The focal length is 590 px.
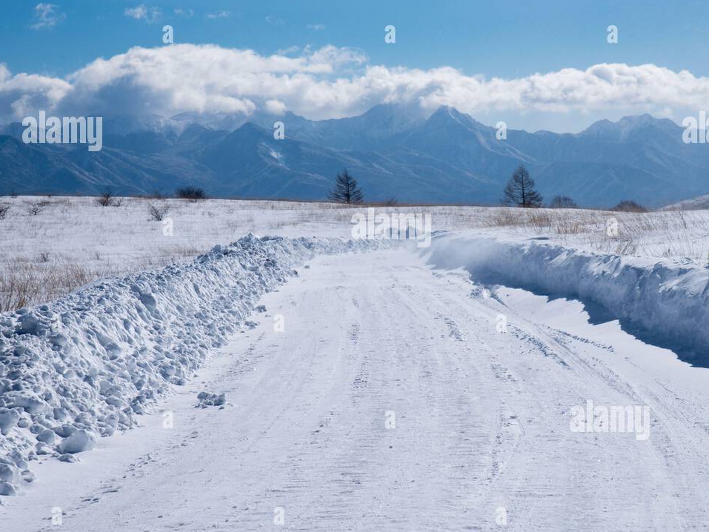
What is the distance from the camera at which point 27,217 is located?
38.6m

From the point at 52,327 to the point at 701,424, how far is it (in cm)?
724

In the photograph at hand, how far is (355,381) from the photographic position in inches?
299

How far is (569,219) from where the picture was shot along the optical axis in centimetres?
3207

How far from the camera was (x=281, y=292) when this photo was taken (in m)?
15.2

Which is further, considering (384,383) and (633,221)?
(633,221)

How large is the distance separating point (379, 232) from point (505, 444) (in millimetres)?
30491

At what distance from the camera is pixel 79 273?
16.8 meters

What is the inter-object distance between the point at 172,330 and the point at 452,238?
15416mm

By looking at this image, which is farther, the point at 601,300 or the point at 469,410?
the point at 601,300

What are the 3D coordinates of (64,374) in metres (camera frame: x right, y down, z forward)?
(-3.14, 1.18, 6.63)

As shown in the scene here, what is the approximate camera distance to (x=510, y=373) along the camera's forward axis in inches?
301

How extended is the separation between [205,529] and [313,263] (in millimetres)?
17743

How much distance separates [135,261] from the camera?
20.4 metres

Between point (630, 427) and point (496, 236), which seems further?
point (496, 236)

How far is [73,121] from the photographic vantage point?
58.9 feet

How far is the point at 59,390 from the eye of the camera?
6377 millimetres

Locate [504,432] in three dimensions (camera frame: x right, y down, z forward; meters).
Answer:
(1.47, 1.63, 5.70)

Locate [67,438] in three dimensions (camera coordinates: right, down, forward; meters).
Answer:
(-2.72, 1.64, 5.80)

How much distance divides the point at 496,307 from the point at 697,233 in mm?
10173

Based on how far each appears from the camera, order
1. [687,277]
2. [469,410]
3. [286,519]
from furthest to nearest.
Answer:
[687,277], [469,410], [286,519]

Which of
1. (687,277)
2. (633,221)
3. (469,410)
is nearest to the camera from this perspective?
(469,410)

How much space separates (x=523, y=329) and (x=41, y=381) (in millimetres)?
7359
